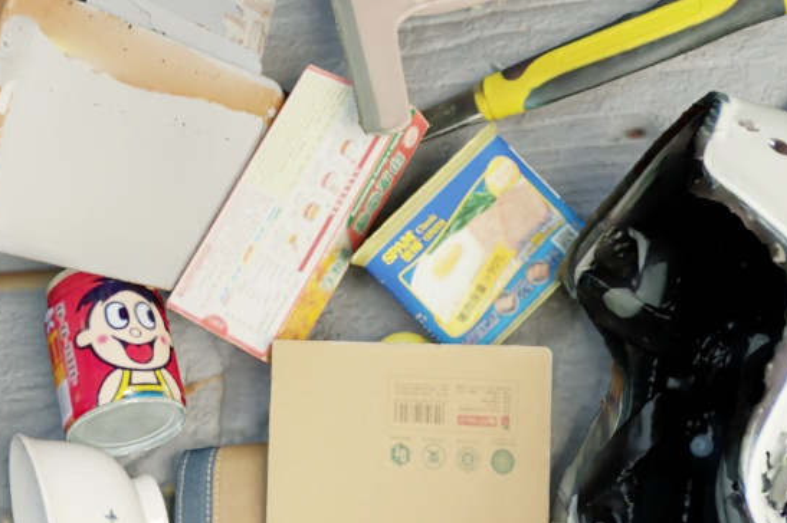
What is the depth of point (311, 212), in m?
0.702
